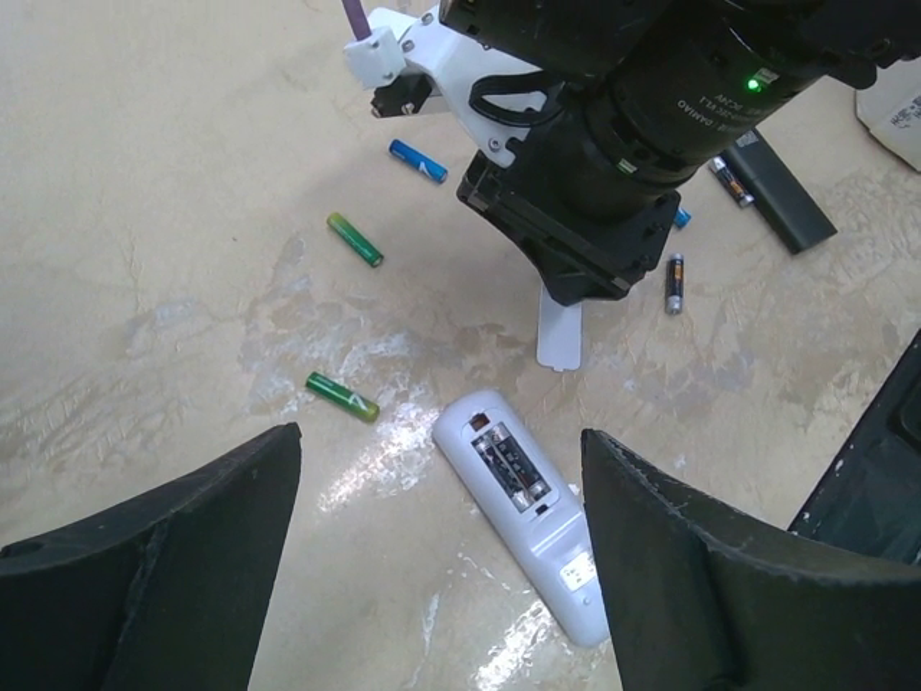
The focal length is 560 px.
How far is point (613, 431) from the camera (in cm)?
33.4
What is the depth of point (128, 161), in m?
0.359
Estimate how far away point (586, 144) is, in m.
0.221
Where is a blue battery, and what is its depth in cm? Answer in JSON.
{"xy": [400, 150], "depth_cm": 37.9}
